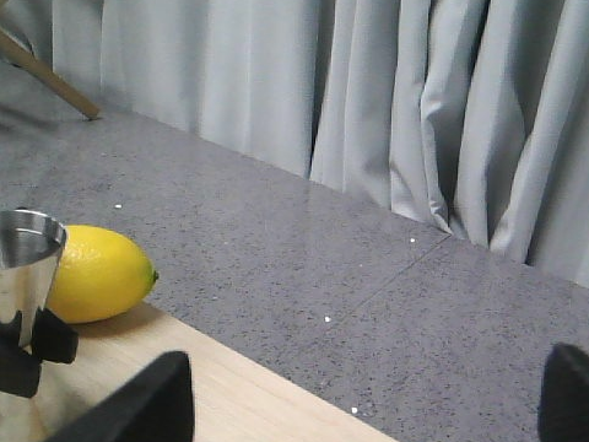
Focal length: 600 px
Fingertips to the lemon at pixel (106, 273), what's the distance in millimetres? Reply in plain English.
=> From the end effector fingertips to the lemon at pixel (106, 273) it is 318 millimeters.
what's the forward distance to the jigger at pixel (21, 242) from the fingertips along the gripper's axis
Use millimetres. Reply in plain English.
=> The forward distance from the fingertips along the gripper's pointing direction to the jigger at pixel (21, 242) is 172 millimeters.
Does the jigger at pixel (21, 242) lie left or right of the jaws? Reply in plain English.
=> To center on the jigger at pixel (21, 242), the arm must translate left.
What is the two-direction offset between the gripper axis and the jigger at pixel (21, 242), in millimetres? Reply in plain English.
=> The in-plane displacement from the gripper axis to the jigger at pixel (21, 242) amounts to 167 millimeters left and 38 millimeters down.
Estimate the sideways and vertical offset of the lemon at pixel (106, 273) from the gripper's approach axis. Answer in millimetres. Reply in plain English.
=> To line the gripper up with the lemon at pixel (106, 273) in its own frame, it should move 169 millimeters left and 92 millimeters down.
